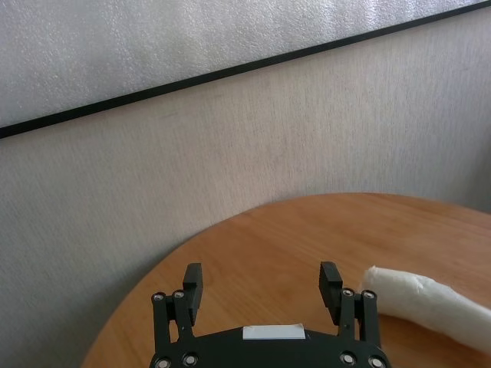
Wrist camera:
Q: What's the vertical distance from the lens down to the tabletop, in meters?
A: 0.297 metres
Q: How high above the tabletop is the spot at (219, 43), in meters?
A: 0.279 metres
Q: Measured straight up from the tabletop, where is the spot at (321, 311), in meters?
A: 0.000 metres
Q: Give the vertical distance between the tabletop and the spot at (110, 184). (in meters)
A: 0.133 metres
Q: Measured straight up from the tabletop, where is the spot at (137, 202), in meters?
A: 0.093 metres
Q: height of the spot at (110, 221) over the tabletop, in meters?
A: 0.079 metres
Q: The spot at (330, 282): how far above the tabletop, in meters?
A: 0.178 metres
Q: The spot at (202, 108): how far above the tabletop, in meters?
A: 0.198 metres
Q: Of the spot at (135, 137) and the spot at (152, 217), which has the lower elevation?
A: The spot at (152, 217)
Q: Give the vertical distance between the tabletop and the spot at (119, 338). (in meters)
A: 0.000 metres
